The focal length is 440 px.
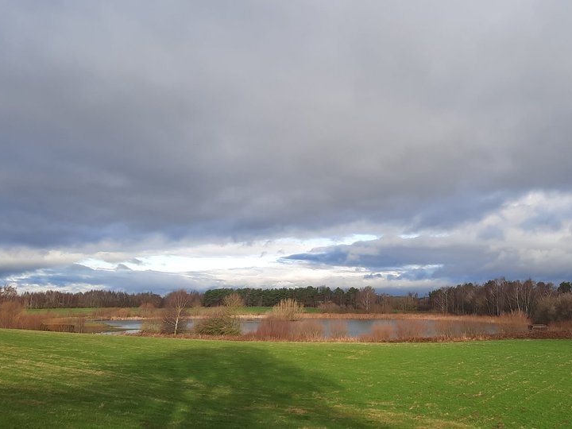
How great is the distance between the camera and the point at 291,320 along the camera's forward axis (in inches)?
2991

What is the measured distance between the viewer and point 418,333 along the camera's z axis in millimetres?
65703

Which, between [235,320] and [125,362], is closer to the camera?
[125,362]

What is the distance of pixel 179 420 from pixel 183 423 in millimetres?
315

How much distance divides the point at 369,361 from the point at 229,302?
37891 millimetres

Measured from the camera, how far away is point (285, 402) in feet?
61.2

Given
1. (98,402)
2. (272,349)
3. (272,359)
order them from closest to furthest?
(98,402) → (272,359) → (272,349)

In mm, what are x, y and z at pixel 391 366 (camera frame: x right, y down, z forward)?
(7566, 10863, 30204)

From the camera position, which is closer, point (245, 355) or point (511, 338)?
point (245, 355)

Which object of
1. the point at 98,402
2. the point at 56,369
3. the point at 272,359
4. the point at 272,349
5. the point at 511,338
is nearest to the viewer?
the point at 98,402

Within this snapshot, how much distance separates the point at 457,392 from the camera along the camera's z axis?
2071 cm

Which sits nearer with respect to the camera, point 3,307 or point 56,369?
point 56,369

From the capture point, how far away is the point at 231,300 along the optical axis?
68.5 metres

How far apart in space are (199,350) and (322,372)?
12252 mm

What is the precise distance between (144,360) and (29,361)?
22.0 feet

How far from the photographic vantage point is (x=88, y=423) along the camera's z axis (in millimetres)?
11659

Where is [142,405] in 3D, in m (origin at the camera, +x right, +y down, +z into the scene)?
(-4.54, 6.23, 14.94)

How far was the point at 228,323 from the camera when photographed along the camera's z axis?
64118 mm

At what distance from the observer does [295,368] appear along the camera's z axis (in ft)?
96.1

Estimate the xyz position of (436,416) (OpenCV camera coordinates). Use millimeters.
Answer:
(5845, 7839, 16170)

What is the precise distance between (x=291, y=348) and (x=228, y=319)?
24.7 m

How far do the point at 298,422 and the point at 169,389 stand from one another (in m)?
7.36

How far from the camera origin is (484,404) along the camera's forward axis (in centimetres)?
1808
